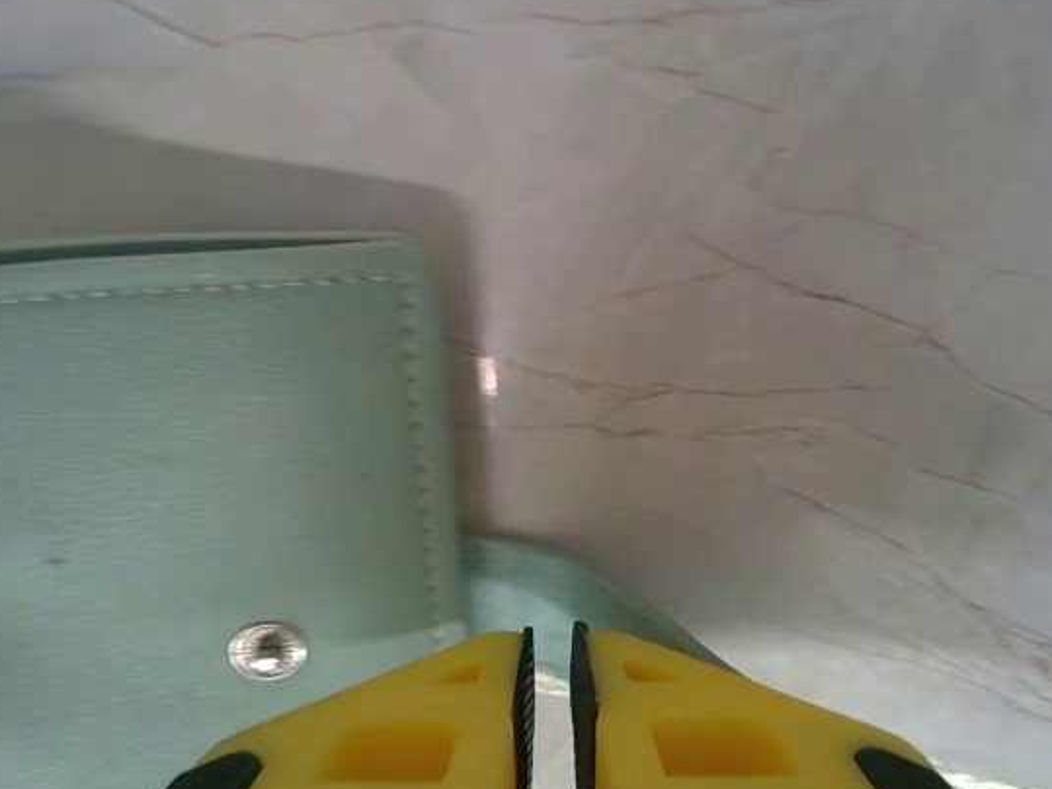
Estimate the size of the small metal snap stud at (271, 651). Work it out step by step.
Real size ≈ 1.0 cm
Endpoints: (227, 651), (307, 651)
Size in pixels = 307 − 227 = 80 px
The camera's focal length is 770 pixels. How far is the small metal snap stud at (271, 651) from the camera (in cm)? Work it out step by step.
Depth = focal length × real size ÷ size in pixels = 770 × 1.0 ÷ 80 = 9.6 cm
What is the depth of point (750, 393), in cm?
8.9
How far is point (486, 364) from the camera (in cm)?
9.5
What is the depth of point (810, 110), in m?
0.075
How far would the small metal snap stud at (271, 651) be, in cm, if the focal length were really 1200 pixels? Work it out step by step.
Depth = focal length × real size ÷ size in pixels = 1200 × 1.0 ÷ 80 = 15.0 cm
